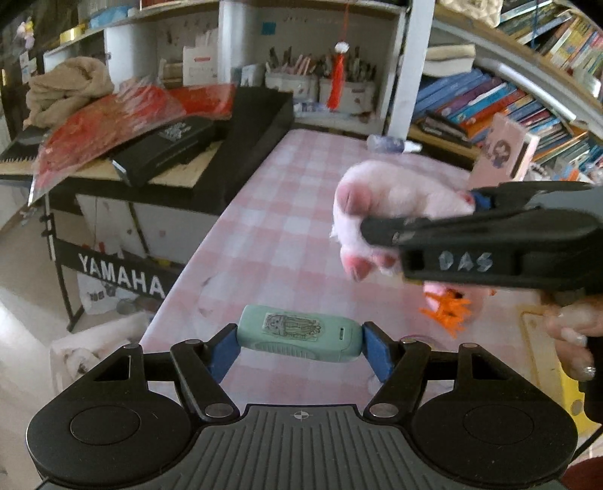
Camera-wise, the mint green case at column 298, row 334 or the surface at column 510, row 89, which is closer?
The mint green case at column 298, row 334 is nearer the lens.
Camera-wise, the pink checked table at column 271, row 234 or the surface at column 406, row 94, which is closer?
The pink checked table at column 271, row 234 is nearer the lens.
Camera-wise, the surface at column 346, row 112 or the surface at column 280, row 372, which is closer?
The surface at column 280, row 372 is nearer the lens.
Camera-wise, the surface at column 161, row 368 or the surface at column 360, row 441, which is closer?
The surface at column 360, row 441 is nearer the lens.
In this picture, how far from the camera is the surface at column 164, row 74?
It's 64.8 cm away.
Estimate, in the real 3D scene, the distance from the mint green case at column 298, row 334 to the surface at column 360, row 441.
~8.2 cm
